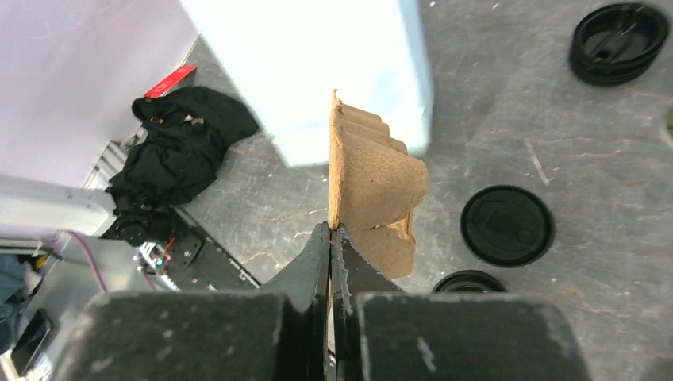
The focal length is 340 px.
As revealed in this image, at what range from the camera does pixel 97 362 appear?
0.029 meters

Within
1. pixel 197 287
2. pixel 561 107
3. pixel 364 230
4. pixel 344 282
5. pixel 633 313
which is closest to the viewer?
pixel 344 282

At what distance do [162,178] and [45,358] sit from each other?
1.720ft

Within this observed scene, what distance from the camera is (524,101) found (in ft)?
1.576

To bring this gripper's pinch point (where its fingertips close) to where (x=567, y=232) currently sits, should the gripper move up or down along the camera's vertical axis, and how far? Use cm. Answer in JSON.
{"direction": "down", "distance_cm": 3.6}

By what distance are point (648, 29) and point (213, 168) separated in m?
0.662

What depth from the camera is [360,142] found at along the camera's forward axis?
15.1 centimetres

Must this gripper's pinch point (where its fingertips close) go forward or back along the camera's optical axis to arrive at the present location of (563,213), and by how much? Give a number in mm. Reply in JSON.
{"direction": "forward", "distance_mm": 287}

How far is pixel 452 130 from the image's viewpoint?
0.512 metres

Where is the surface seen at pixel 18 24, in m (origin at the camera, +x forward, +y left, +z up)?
(0.606, 0.560, 0.297)

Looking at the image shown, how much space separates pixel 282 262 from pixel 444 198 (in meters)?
0.283

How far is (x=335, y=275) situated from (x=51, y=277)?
100.6 centimetres

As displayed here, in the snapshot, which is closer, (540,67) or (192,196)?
(540,67)

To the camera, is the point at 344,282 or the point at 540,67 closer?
the point at 344,282

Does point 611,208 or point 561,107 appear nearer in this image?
point 611,208

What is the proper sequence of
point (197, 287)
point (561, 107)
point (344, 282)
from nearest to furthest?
point (344, 282), point (561, 107), point (197, 287)

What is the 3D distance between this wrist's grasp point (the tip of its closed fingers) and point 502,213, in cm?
26.8

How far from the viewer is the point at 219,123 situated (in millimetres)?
648

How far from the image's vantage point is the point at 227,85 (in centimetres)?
71.4

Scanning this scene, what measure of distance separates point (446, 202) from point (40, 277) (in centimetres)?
94.9

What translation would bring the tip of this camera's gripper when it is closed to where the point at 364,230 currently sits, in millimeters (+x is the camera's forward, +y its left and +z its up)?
(7, -15, -1)

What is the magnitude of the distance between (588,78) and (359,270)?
1.637 ft

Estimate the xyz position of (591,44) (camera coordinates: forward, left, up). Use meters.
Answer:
(0.424, -0.320, 0.183)

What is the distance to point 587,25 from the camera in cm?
42.2

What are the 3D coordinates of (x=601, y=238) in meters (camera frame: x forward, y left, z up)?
(0.416, -0.326, -0.057)

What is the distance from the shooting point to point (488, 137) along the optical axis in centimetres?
49.1

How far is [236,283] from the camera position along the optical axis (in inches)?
23.94
